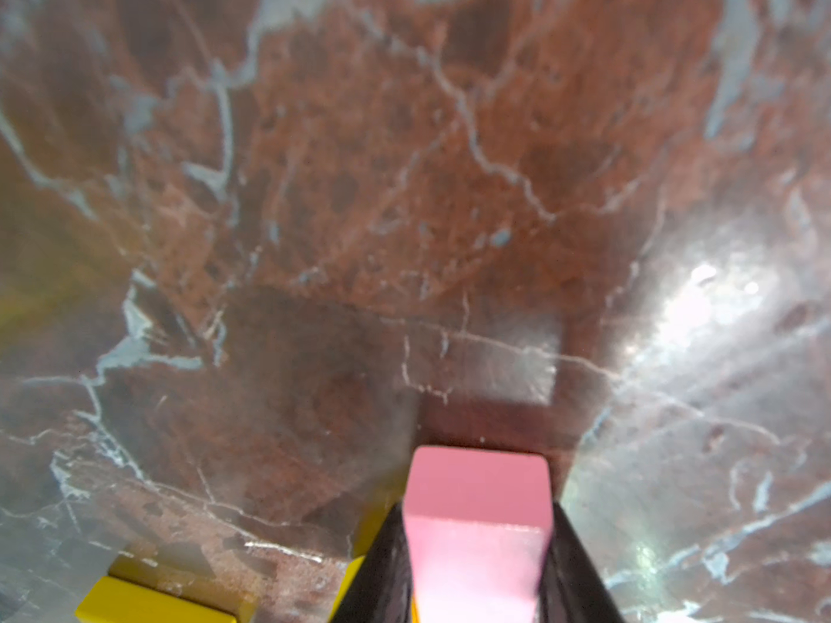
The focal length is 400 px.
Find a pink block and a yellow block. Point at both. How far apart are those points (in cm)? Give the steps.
Pink block: at (480, 494), depth: about 7.8 cm
Yellow block: at (123, 612), depth: about 16.3 cm
Offset across the image: about 17.0 cm
Depth offset = 16.3 - 7.8 = 8.5 cm
Distance = sqrt(offset across the image^2 + depth offset^2) = sqrt(17.0^2 + 8.5^2) = 19.0 cm
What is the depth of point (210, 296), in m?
0.078
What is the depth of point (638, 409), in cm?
7.6
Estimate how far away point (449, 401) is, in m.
0.083
